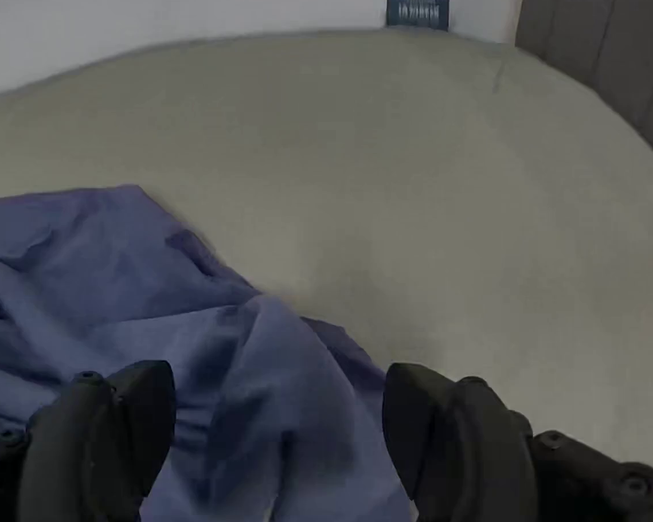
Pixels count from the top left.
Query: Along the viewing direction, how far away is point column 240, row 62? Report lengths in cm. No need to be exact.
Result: 50 cm
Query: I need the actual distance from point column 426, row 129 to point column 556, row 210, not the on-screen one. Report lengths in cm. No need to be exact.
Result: 17 cm
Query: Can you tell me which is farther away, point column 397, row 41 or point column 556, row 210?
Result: Point column 397, row 41
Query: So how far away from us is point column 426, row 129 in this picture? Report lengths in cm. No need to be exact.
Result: 36 cm
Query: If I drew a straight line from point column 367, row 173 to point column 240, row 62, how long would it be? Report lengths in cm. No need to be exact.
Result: 39 cm
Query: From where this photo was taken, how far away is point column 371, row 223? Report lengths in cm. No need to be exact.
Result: 27 cm
